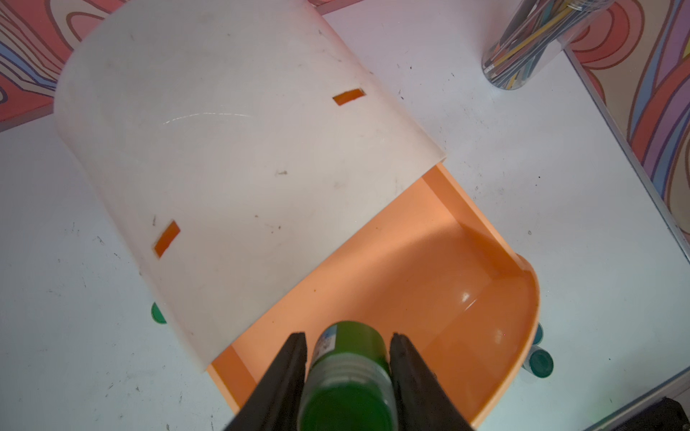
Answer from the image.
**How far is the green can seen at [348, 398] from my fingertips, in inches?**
1.0 inches

